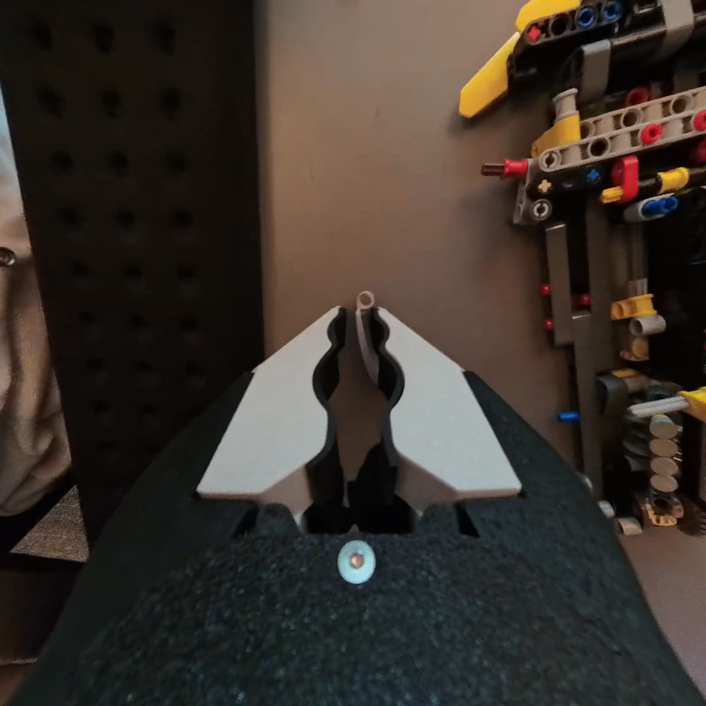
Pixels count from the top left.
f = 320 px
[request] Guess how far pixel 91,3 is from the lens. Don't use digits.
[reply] one hundred thirteen millimetres
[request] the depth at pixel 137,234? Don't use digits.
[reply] one hundred thirty-four millimetres
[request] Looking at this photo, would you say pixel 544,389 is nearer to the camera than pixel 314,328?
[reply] no
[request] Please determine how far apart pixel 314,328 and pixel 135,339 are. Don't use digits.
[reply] ninety millimetres
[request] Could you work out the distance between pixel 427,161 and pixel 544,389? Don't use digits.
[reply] one hundred twenty-two millimetres
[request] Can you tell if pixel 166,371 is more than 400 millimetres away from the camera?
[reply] no
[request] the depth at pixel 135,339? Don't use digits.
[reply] one hundred forty-seven millimetres
